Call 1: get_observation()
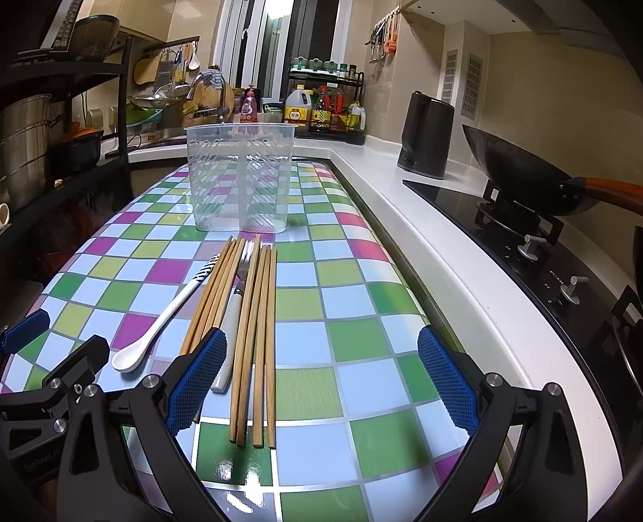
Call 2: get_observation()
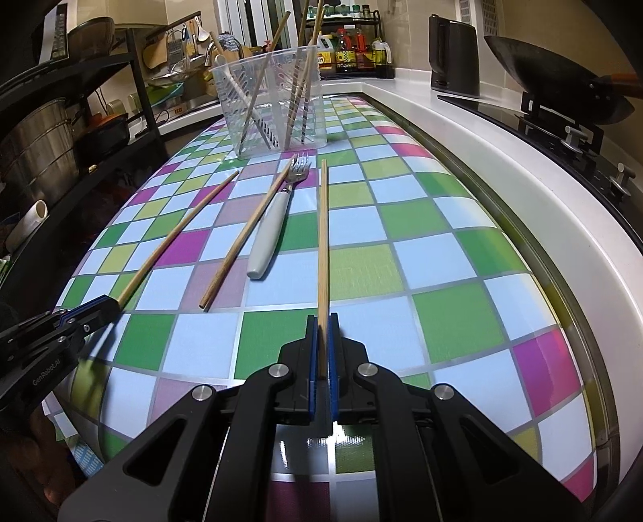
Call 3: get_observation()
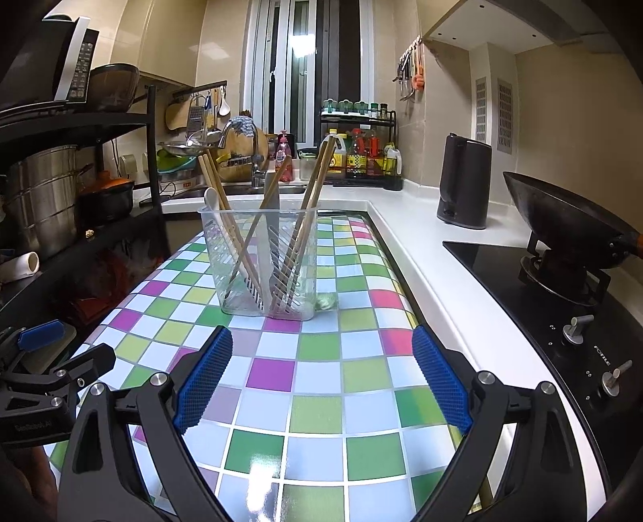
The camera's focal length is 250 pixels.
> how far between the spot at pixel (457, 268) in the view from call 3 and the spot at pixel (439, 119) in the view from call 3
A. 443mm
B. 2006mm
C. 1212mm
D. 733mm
D
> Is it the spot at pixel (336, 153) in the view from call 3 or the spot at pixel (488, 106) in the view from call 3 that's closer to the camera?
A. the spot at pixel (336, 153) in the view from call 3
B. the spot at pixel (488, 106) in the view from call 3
B
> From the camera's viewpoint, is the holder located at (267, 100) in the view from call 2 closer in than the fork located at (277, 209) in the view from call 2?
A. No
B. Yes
A
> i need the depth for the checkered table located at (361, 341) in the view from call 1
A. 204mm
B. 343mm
A
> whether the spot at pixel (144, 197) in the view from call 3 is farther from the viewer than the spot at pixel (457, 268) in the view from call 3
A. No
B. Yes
B
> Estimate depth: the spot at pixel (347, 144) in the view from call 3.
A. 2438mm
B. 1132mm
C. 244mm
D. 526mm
B
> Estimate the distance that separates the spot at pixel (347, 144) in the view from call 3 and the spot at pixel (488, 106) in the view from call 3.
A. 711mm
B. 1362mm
A
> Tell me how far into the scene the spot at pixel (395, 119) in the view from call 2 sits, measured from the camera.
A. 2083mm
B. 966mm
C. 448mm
C
